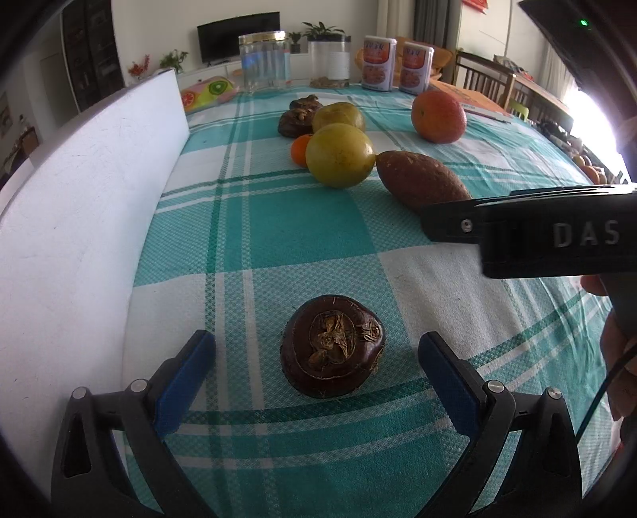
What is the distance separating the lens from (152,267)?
138 mm

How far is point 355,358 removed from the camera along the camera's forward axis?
0.088 m

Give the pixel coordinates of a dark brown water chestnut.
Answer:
[332, 346]

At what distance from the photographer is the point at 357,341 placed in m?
0.092

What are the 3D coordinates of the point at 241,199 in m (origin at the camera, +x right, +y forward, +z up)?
(-0.056, 0.176, 0.049)

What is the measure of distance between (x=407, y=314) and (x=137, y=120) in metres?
0.236

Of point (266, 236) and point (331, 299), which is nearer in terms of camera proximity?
point (331, 299)

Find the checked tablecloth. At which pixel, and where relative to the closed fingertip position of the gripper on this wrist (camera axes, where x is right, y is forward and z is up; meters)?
(278, 235), offset (-0.023, 0.023, 0.053)

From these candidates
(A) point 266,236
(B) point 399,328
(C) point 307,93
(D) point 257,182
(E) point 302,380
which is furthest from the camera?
(C) point 307,93

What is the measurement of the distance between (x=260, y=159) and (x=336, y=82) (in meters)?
0.312

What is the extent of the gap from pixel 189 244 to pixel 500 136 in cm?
49.3

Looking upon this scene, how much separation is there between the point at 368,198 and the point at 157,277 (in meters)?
0.157

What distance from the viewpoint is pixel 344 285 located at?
0.132 m

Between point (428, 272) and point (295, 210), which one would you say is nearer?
point (428, 272)

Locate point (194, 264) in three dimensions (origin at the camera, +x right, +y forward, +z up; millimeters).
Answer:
(-75, 139, 0)

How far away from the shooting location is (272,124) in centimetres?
26.8

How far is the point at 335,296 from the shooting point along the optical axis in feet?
0.348

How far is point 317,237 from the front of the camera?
0.498 ft

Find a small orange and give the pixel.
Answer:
[301, 150]

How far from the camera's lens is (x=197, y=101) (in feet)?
1.048
